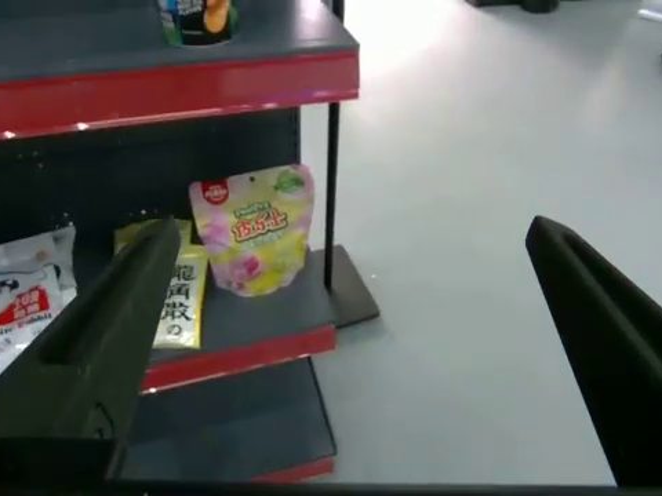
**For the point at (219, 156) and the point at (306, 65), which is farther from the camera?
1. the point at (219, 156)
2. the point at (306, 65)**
1. the point at (219, 156)

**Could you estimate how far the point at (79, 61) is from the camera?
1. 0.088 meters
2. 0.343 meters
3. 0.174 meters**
2. 0.343 meters

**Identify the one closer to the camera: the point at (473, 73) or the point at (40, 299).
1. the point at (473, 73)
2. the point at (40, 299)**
2. the point at (40, 299)

